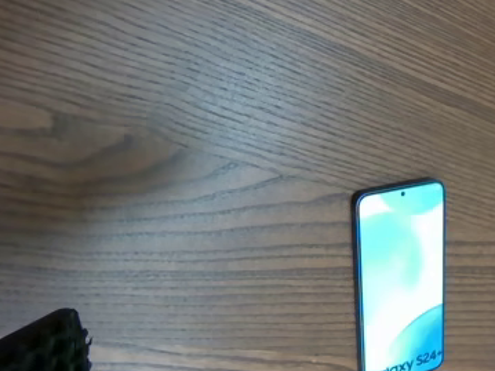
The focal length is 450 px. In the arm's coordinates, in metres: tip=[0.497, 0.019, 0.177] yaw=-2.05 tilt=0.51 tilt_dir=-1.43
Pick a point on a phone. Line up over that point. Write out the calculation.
Phone: pixel (400, 210)
Where the gripper would land: (168, 185)
Error right in the picture ≈ 0.156 m
Error up in the picture ≈ -0.026 m
Picture right, in the arm's axes = (cos(yaw), sin(yaw)) = (cos(-2.05), sin(-2.05)) = (-0.461, -0.887)
Picture up, in the arm's axes = (-sin(yaw), cos(yaw)) = (0.887, -0.461)
Move = error right · picture right + error up · picture up = 0.156 · (-0.461, -0.887) + (-0.026) · (0.887, -0.461) = (-0.095, -0.126) m
Goal = tip + move = (0.497, 0.019) + (-0.095, -0.126) = (0.402, -0.107) m
Distance to move = √((-0.095)² + (-0.126)²) = 0.158 m
Lined up before the move (within 0.02 m)? 0.158 ≥ 0.02, so no
